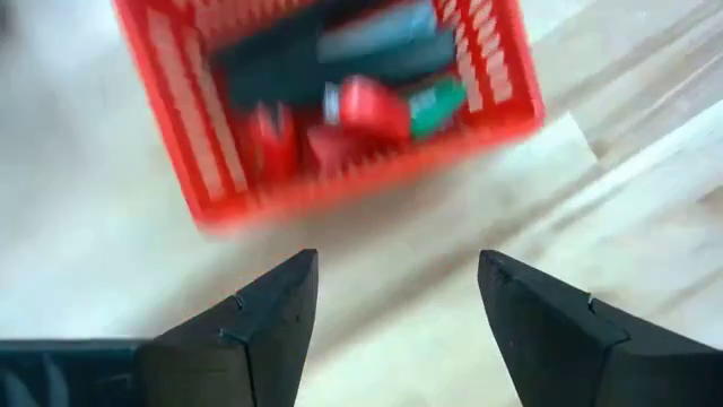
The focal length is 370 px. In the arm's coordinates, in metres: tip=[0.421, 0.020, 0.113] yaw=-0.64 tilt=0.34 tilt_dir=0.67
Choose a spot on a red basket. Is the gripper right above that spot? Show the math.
Red basket: pixel (176, 28)
Going straight down, the gripper lands at: (366, 234)
Gap right in the picture ~ -0.093 m
Gap up in the picture ~ 0.102 m
Picture right, in the arm's axes = (cos(yaw), sin(yaw)) = (cos(-0.64), sin(-0.64)) = (0.802, -0.597)
Picture up, in the arm's axes = (-sin(yaw), cos(yaw)) = (0.597, 0.802)
Move = gap right * picture right + gap up * picture up = -0.093 * (0.802, -0.597) + 0.102 * (0.597, 0.802) = (-0.014, 0.137) m
Target = tip + move = (0.421, 0.020) + (-0.014, 0.137) = (0.407, 0.157) m
Length of the move = sqrt((-0.014)**2 + 0.137**2) = 0.138 m
Lined up (within 0.02 m)? 0.138 >= 0.02, so no
